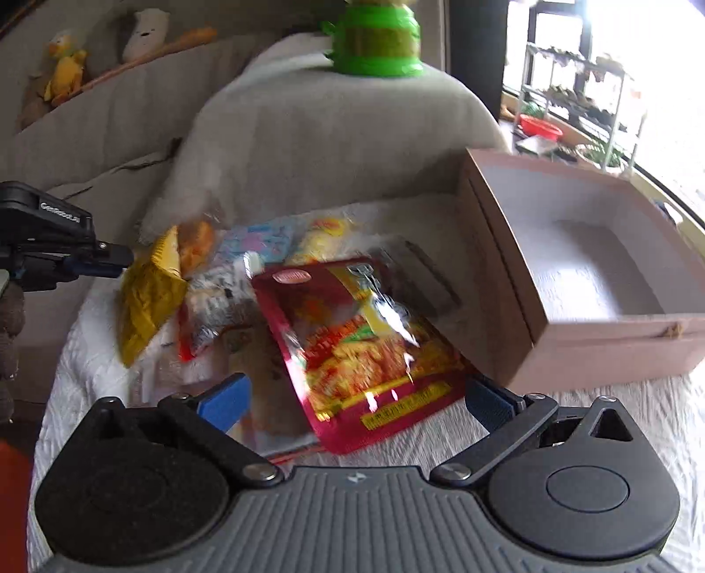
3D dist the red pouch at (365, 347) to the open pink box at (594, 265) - 23.9 centimetres
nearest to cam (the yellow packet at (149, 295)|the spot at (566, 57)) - the yellow packet at (149, 295)
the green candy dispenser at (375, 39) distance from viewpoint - 21.4 centimetres
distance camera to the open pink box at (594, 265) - 24.8 centimetres
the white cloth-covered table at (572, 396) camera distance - 16.8 centimetres
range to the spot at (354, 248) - 27.0 centimetres
